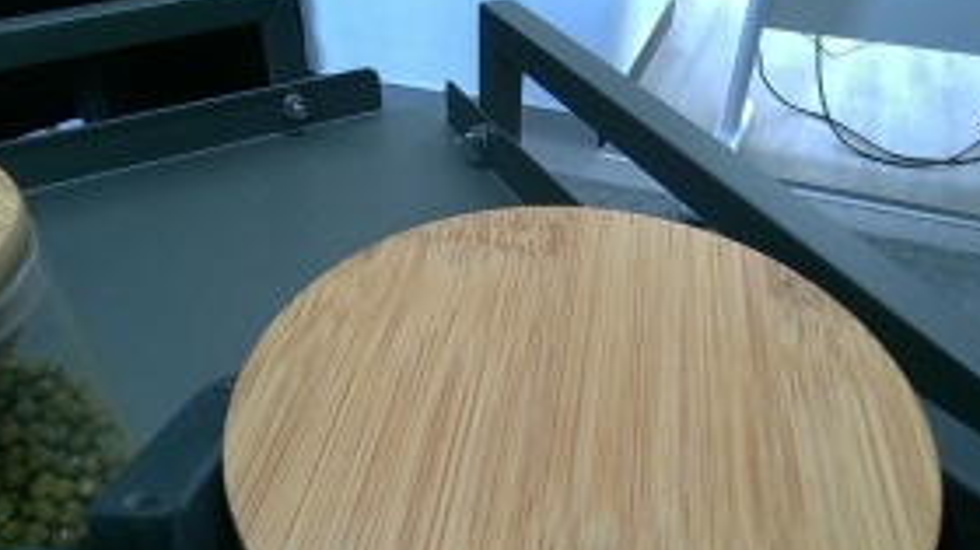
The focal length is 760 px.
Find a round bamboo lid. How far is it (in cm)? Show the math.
Location: (579, 450)
Endpoints: (229, 486), (939, 486)
Span in the image = 939 - 229 = 710 px
Physical span ≈ 6.4 cm
Depth = focal length × physical span / span in the image = 760 × 6.4 / 710 = 6.9 cm
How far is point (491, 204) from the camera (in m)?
0.262
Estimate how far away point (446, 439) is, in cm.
7.2
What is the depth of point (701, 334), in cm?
8.2
